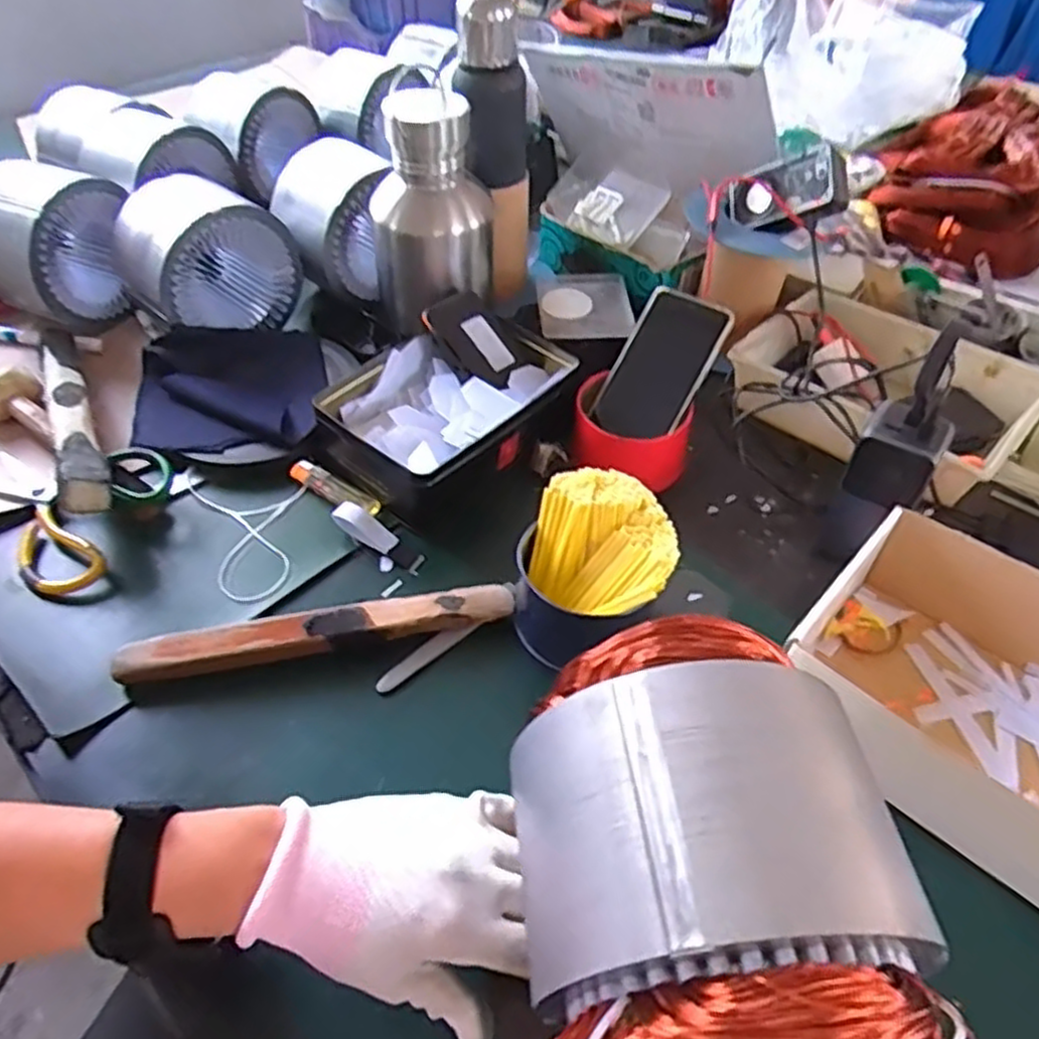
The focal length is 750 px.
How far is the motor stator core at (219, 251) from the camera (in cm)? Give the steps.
Edge pixels: (115, 253), (299, 255)
Actual span ≈ 18.9 cm
Span in the image = sqrt((299 - 115)^2 + (255 - 253)^2) = 184 px
Depth = focal length * actual span / span in the image = 750 * 18.9 / 184 = 77.0 cm
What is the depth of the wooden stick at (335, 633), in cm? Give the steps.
Edge pixels: (110, 669), (514, 597)
Actual span ≈ 29.1 cm
Span in the image = sqrt((514 - 110)^2 + (669 - 597)^2) = 410 px
Depth = focal length * actual span / span in the image = 750 * 29.1 / 410 = 53.2 cm
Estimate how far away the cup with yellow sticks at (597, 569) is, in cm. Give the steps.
Edge pixels: (558, 472), (558, 671)
Actual span ≈ 14.0 cm
Span in the image = 671 - 472 = 199 px
Depth = focal length * actual span / span in the image = 750 * 14.0 / 199 = 52.8 cm
